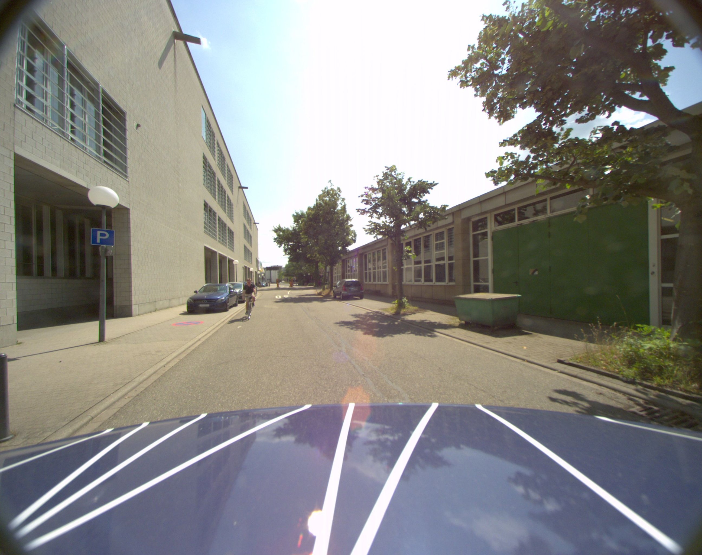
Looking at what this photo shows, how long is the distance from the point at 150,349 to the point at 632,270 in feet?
41.0

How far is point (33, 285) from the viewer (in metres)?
9.23

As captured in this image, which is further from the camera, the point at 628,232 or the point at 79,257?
the point at 79,257

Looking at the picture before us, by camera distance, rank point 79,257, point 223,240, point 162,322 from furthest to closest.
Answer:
point 223,240 > point 79,257 > point 162,322

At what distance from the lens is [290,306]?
52.1ft

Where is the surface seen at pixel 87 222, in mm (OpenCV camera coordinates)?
(-12851, -2794, 11983)

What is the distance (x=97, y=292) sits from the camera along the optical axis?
40.9 ft

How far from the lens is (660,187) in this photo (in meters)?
3.18

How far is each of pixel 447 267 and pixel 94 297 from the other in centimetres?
1809

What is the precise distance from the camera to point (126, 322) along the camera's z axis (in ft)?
32.6

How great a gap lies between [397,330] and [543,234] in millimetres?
6079

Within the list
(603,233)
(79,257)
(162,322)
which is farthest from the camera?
(79,257)

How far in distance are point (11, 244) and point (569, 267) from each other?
15247mm

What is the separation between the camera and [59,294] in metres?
10.4

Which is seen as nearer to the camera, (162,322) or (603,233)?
(603,233)

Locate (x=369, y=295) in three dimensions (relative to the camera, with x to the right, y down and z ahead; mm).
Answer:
(1565, 1460, 23085)

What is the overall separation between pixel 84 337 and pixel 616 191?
42.8ft

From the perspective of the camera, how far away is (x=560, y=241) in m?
7.98

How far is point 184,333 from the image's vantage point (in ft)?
26.3

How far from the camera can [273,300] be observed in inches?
854

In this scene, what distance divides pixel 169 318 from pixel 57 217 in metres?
6.17

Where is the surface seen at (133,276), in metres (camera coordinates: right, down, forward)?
(-9.76, -0.15, 10.98)

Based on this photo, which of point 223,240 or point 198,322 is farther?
point 223,240
